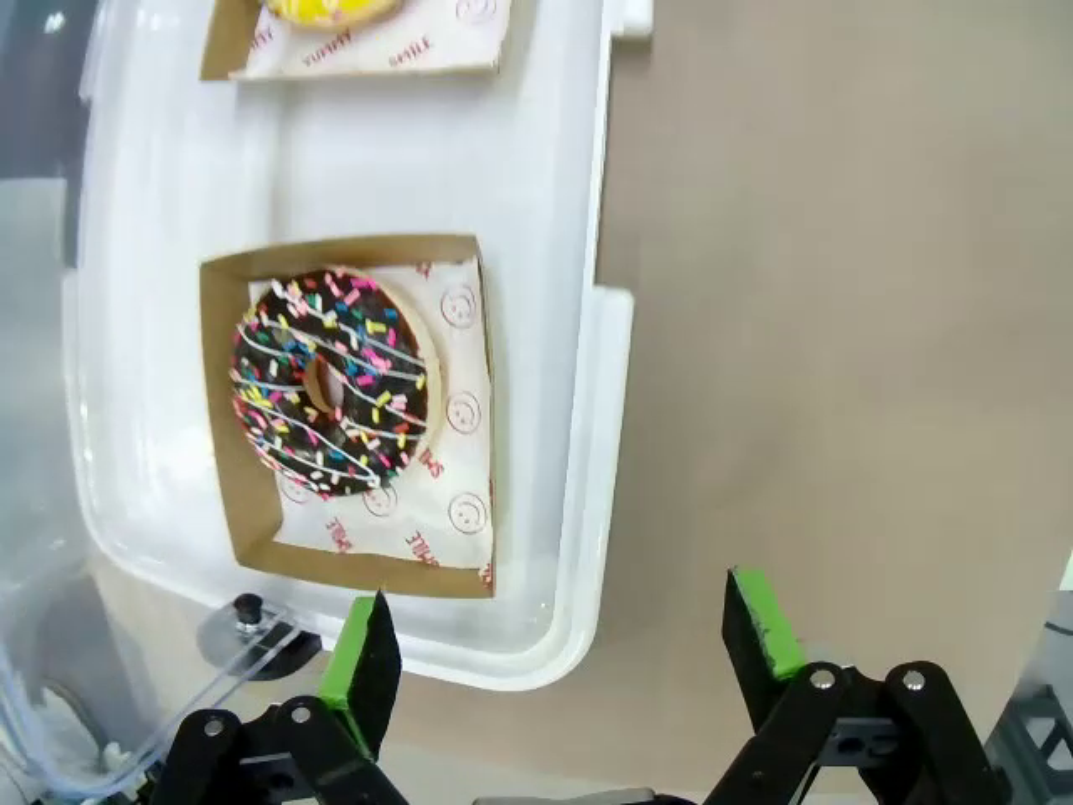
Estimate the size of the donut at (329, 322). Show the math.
Real span ≈ 8.8 cm
Edge pixels: (306, 273), (364, 490)
Apparent span = √((364 − 306)² + (490 − 273)²) = 225 px
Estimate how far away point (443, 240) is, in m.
0.211
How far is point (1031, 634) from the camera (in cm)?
23.1
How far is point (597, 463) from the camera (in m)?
0.226
